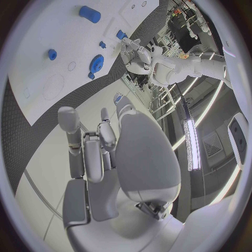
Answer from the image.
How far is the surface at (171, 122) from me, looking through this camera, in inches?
approx. 86.3 in
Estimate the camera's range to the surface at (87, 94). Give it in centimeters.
approx. 33.8 cm
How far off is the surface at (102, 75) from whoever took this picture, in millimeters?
approx. 329 mm
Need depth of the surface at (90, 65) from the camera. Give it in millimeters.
approx. 187 mm
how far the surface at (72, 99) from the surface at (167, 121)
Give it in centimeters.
approx. 282.3 cm
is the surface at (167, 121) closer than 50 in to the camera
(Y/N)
N
